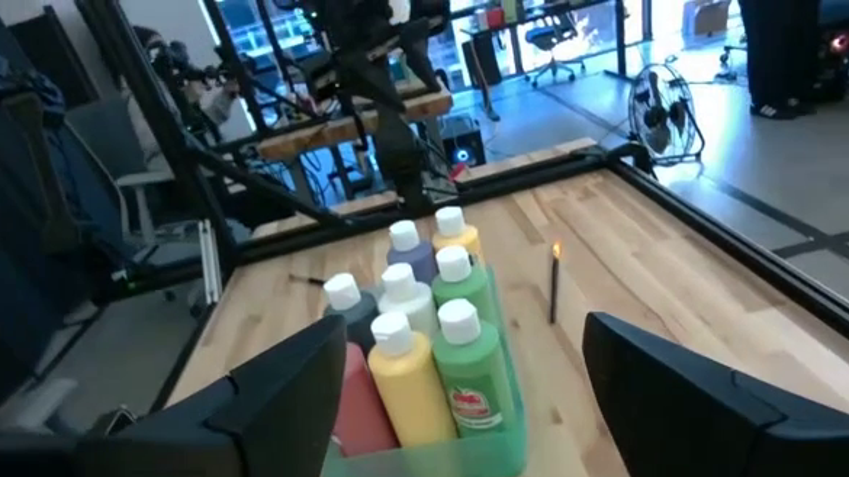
Input: find the forward offset of the yellow bottle located at (457, 234) from the fingertips along the tool axis
Answer in cm.
Output: 36.0
Input: Measure the gap from the fingertips to the lavender-blue bottle located at (412, 251). Answer in cm.
Output: 36.9
